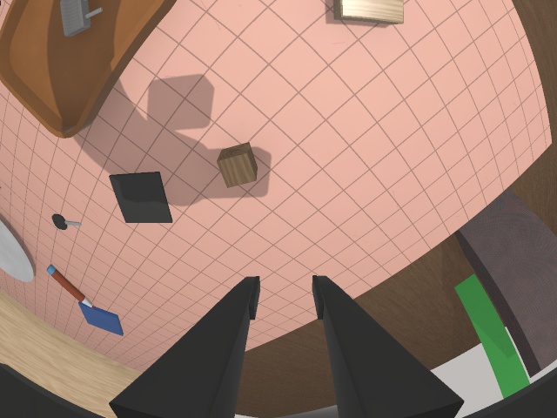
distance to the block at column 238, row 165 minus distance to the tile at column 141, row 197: -0.045m
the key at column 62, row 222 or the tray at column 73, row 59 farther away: the key
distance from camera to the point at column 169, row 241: 0.314m
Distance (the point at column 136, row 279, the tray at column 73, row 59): 0.323m
